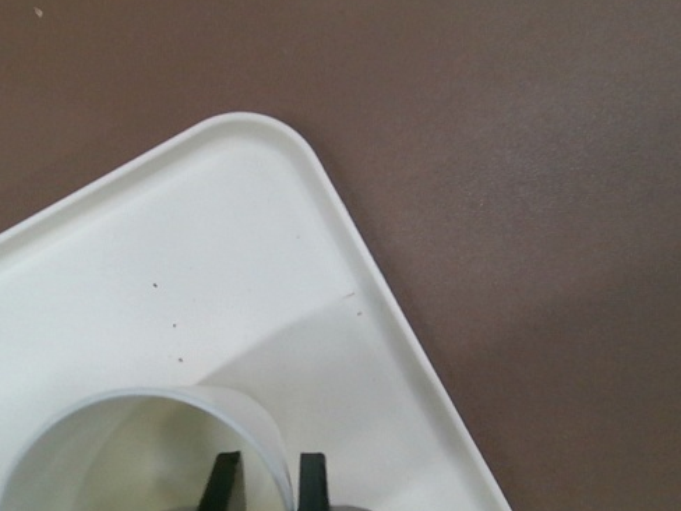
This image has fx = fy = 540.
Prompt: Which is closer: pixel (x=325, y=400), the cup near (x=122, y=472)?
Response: The cup near (x=122, y=472).

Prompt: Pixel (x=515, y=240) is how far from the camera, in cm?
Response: 22.2 centimeters.

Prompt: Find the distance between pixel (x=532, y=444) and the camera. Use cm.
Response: 21.3 centimeters.

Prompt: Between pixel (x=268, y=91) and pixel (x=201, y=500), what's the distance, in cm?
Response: 16.2 centimeters.

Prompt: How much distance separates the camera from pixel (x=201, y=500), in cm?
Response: 12.7 centimeters.

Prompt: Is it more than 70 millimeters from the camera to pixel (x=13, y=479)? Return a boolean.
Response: True

